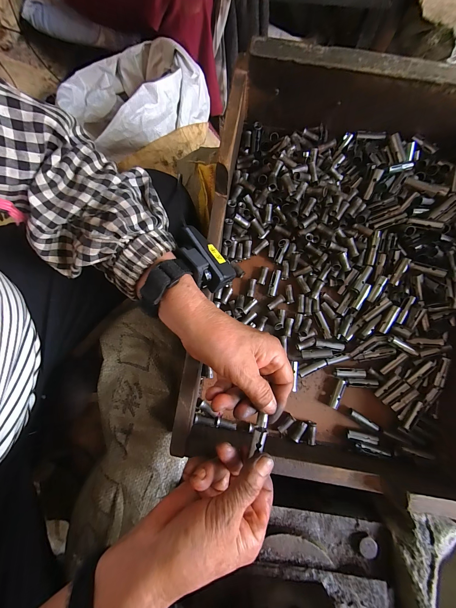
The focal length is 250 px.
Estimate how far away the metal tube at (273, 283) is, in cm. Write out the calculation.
Opposite edges: (277, 269), (270, 296)
Physical span ≈ 3.8 cm
Apparent span = √((277 - 270)² + (296 - 269)²) = 28 px
Depth = focal length × physical span / apparent span = 250 × 3.8 / 28 = 33.9 cm
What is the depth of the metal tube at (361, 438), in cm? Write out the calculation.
Opposite edges: (346, 434), (379, 441)
Physical span ≈ 4.1 cm
Apparent span = √((379 - 346)² + (441 - 434)²) = 34 px
Depth = focal length × physical span / apparent span = 250 × 4.1 / 34 = 30.1 cm
